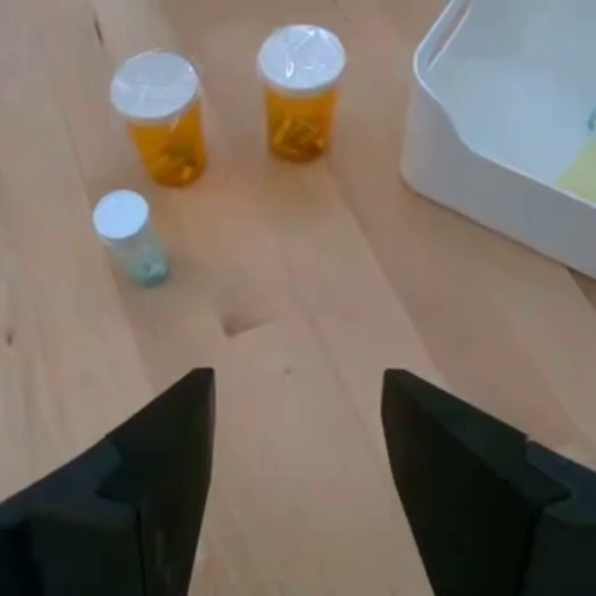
To slide the yellowish bottle located at (300,55) horizontally in the image until it touches the yellow bottle located at (156,80), which way does the yellowish bottle located at (300,55) move, left or right?
Answer: left
To help a person at the camera spot the yellow bottle located at (156,80), should I tell them it's right or left of the yellowish bottle located at (300,55)?
Answer: left
